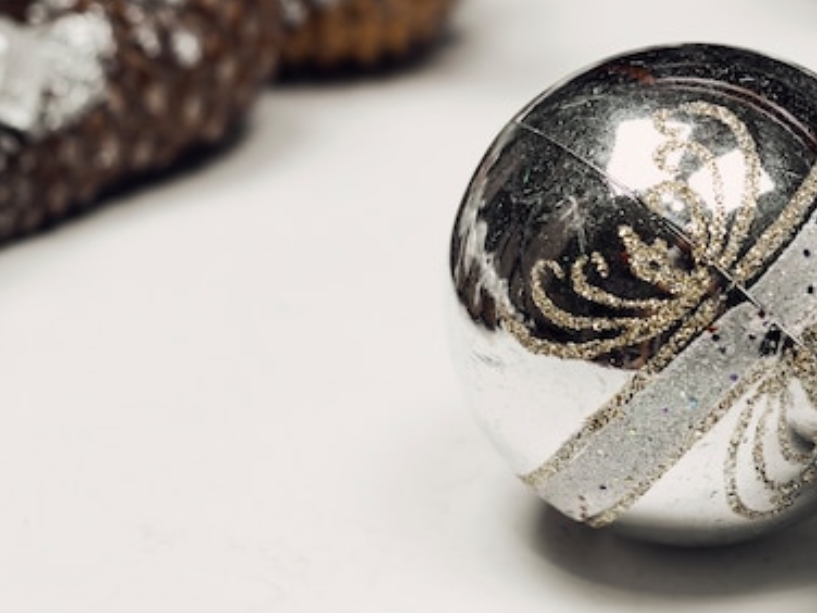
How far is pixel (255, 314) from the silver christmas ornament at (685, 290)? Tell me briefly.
About 0.137 m apart.
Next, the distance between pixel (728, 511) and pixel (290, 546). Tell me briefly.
I get 0.066 m.
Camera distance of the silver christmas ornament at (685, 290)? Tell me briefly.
Close to 0.368 m.
